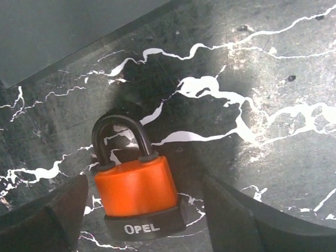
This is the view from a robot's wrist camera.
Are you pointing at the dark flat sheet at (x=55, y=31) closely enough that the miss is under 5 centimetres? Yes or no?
No.

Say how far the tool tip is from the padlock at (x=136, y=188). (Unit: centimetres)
About 1.2 centimetres.

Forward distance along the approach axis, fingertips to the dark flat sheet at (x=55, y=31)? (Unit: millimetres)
About 27 millimetres.

